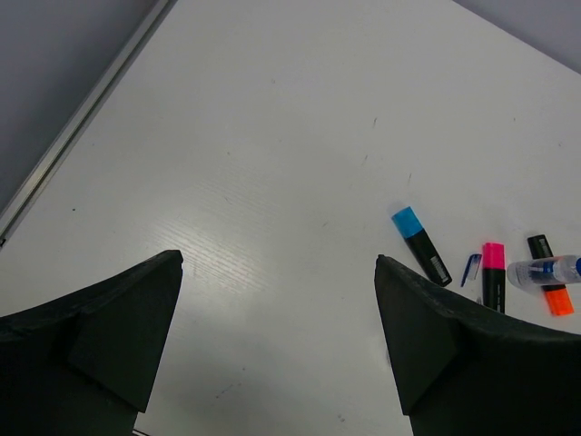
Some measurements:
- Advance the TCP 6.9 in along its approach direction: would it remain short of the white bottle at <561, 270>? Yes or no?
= No
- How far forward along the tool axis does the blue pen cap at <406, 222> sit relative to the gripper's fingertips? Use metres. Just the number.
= 0.191
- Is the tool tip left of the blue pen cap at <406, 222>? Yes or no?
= Yes
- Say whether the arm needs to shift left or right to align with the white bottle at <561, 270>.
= right
